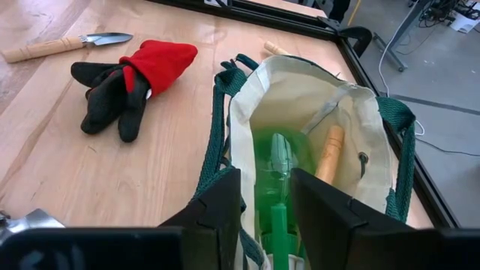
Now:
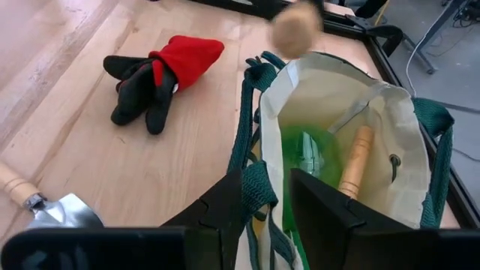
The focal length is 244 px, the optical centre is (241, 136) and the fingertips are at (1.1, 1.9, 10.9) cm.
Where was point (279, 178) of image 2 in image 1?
[249, 182]
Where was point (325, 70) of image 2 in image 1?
[295, 72]
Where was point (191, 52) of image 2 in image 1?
[163, 56]
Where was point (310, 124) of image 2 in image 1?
[283, 125]
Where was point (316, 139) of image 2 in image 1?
[290, 140]
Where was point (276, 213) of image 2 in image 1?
[246, 218]
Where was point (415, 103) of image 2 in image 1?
[379, 102]
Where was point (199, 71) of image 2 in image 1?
[172, 76]
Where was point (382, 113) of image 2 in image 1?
[351, 113]
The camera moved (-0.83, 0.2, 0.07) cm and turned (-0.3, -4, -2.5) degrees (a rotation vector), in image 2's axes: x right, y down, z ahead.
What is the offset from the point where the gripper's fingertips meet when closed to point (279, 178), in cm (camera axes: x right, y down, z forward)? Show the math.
In image 1: (249, 182)
Lens distortion: small
Without the rotation = (249, 182) rotated by (0.3, 4, 2.5) degrees = (264, 182)
Parallax in x = 264 − 279 = -15 px
Pixels from centre = 264 − 241 = 23 px
Depth = (focal length × move right − pixels from centre × move ahead) ÷ parallax = (244 × (-0.83) − 23 × 0.07) ÷ (-15) = (-202.52 − 1.61) ÷ (-15) = -204.13 ÷ (-15) = 13.6 cm
Right of the camera = (x − centre x) × depth ÷ focal length = (279 − 241) × 13.6 ÷ 244 = 2.1 cm
Down from the camera = (y − centre y) × depth ÷ focal length = (178 − 136) × 13.6 ÷ 244 = 2.3 cm
Offset = (right, down, depth) − fingertips = (2.1, 2.3, 13.6) − (1.1, 1.9, 10.9) = (1.0, 0.4, 2.7) cm
Between the fingers? no
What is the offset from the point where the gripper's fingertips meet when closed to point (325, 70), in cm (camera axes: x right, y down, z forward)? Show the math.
In image 1: (295, 72)
Lens distortion: small
Without the rotation = (295, 72) rotated by (0.3, 4, 2.5) degrees = (316, 72)
Parallax in x = 316 − 325 = -9 px, too small to triangulate
Depth ≈ 22.1 cm
Right of the camera ≈ 7.7 cm
Down from the camera ≈ -6.1 cm
Offset = (right, down, depth) − fingertips = (7.7, -6.1, 22.1) − (1.1, 1.9, 10.9) = (6.6, -8.0, 11.2) cm
Between the fingers? no
